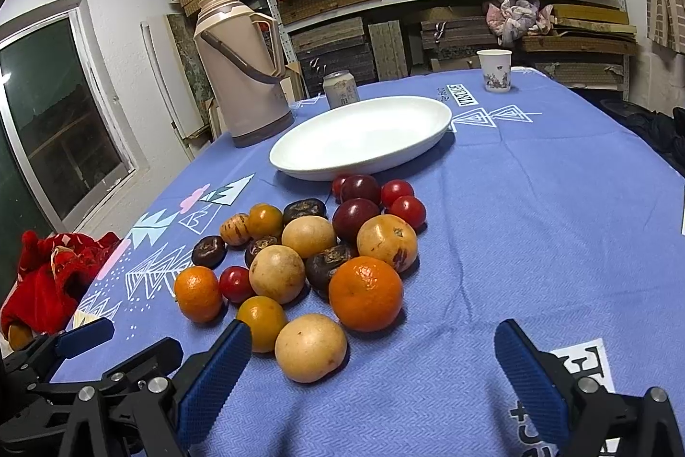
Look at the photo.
Prompt: Which direction, as seen by the camera, would carry the big orange at pixel (364, 289) away from the paper cup rather than toward it: left or right?
Response: left

Prompt: Suppose a straight sweep across the picture passes the dark brown fruit at pixel (210, 250) and then the paper cup. Does it end on the right or left side?
Response: right

Prompt: Which side of the image has the dark brown fruit at pixel (210, 250) in it, right or left?
Response: left

